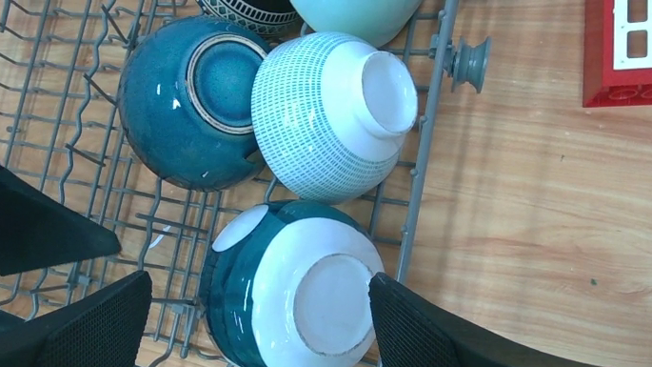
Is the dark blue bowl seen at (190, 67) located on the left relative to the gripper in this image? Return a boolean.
True
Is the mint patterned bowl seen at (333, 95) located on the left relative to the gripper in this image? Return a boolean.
False
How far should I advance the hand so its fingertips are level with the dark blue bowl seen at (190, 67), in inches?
5.5
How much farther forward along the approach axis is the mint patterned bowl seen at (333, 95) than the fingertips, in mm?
114
